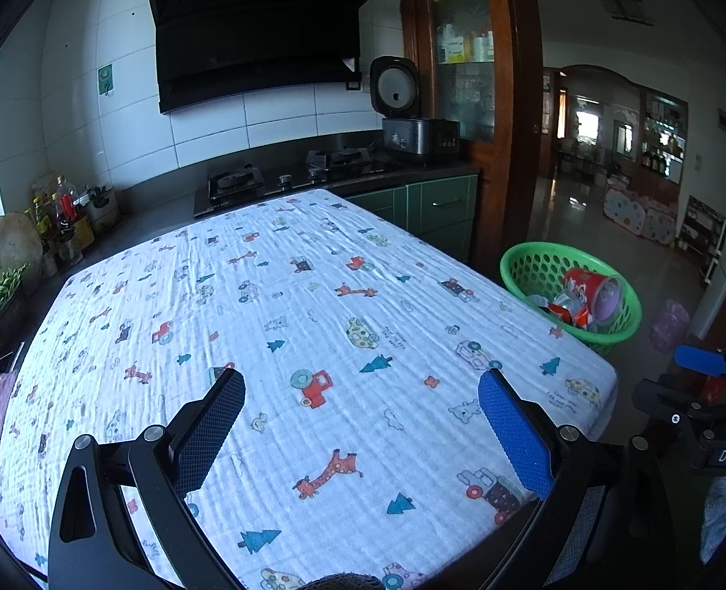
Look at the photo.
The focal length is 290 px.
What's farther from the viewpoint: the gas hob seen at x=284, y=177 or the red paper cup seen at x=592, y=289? My answer is the gas hob.
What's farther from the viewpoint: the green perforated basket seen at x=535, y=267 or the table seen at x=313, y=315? My answer is the green perforated basket.
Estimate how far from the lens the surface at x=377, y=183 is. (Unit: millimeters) About 925 millimeters.
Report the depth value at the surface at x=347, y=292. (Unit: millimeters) Roughly 363 millimeters from the viewpoint.
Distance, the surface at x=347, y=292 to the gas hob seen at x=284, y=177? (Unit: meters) About 0.684 meters.
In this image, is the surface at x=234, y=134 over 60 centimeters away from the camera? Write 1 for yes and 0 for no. 1
